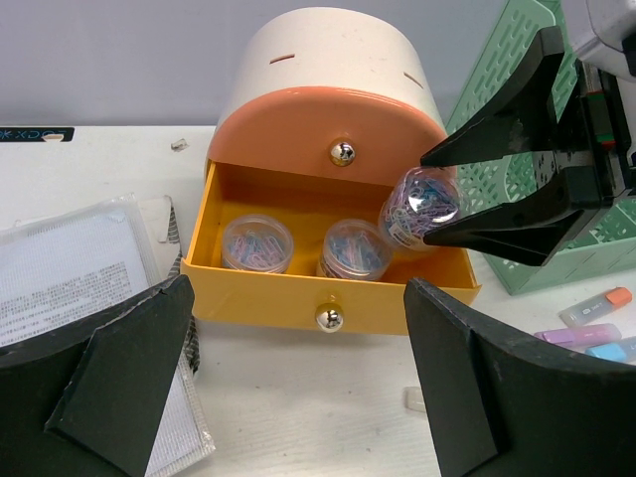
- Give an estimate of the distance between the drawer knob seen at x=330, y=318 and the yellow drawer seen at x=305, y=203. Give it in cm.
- 16.2 cm
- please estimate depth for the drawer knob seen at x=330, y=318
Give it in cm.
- 29.6 cm
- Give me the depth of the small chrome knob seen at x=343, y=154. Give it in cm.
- 30.7 cm
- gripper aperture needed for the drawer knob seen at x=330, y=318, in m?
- 0.020 m
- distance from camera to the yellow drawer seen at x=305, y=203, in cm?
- 42.1 cm
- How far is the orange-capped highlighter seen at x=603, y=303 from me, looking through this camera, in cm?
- 51.3 cm
